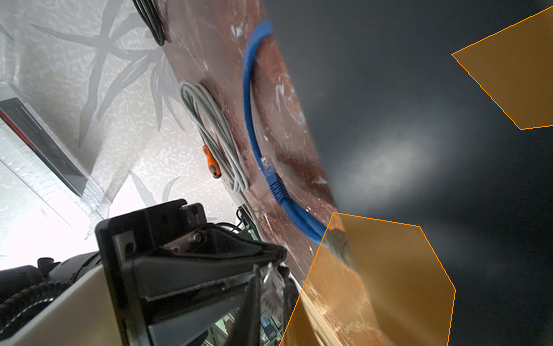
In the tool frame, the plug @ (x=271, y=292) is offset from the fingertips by 0.2cm right, 0.3cm down and 0.1cm back.
